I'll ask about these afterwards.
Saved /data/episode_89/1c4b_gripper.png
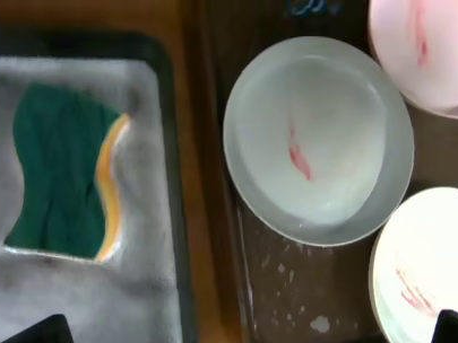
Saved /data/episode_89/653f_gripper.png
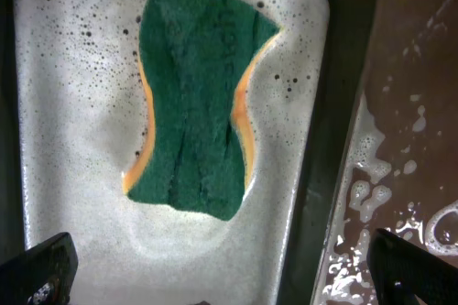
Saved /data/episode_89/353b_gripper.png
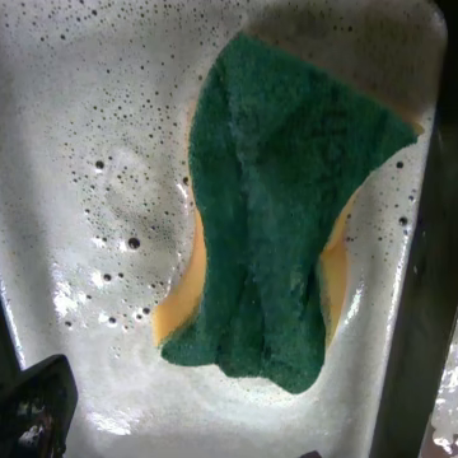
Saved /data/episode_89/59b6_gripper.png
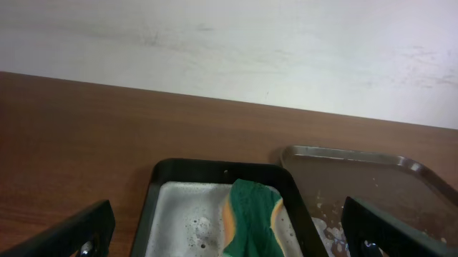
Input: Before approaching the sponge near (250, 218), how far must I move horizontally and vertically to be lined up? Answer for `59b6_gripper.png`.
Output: right: 2.3cm, down: 13.5cm
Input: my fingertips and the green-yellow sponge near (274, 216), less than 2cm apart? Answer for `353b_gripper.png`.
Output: no
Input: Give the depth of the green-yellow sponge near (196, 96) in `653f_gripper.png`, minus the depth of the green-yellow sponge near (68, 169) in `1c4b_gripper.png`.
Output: -10.0cm
